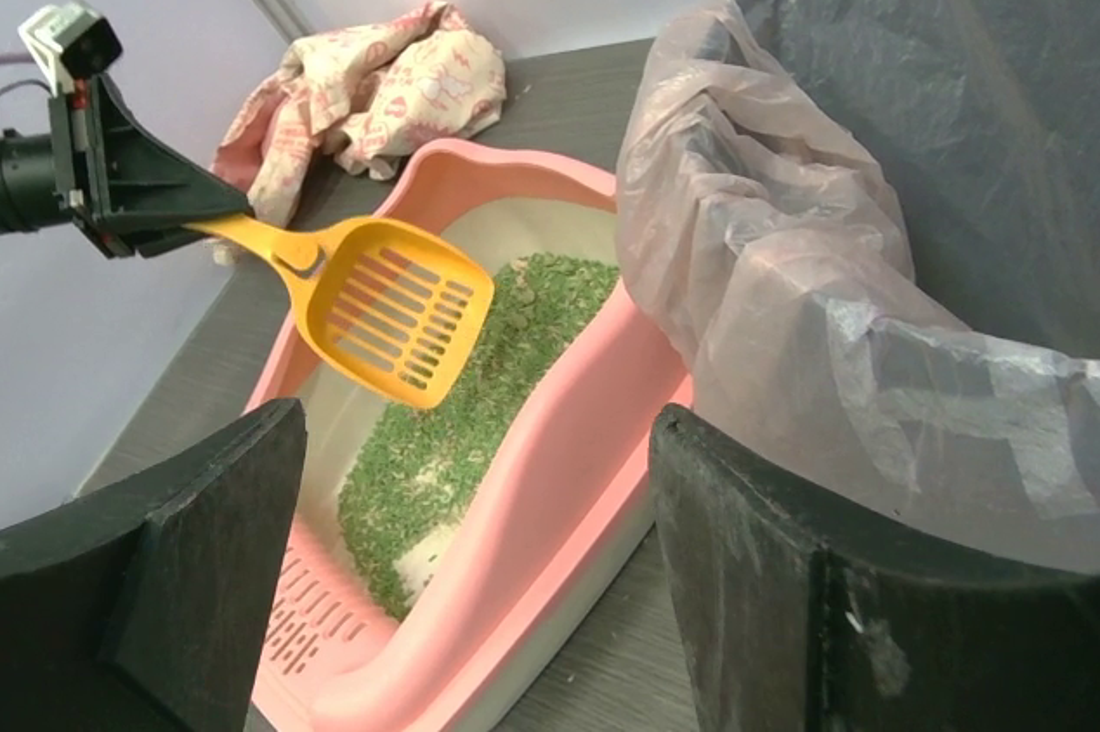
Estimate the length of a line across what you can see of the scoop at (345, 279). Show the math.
Actual size ≈ 16.9 cm
Edge pixels: (237, 215), (469, 352)
Size in pixels = √((469 − 237)² + (352 − 215)²) = 269 px
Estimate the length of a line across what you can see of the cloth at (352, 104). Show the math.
Actual size ≈ 17.6 cm
Edge pixels: (321, 33), (386, 179)
Size in pixels = √((386 − 321)² + (179 − 33)²) = 160 px
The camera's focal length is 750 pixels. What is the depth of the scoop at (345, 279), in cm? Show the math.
Depth = focal length × actual size ÷ size in pixels = 750 × 16.9 ÷ 269 = 47.1 cm
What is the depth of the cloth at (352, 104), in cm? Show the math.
Depth = focal length × actual size ÷ size in pixels = 750 × 17.6 ÷ 160 = 82.5 cm
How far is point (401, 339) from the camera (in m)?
0.49
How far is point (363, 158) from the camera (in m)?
0.78
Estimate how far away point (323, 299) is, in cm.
47.0
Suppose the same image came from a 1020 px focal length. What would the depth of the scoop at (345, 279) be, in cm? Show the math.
Depth = focal length × actual size ÷ size in pixels = 1020 × 16.9 ÷ 269 = 64.1 cm
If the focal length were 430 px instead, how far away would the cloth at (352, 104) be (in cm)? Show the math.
Depth = focal length × actual size ÷ size in pixels = 430 × 17.6 ÷ 160 = 47.3 cm
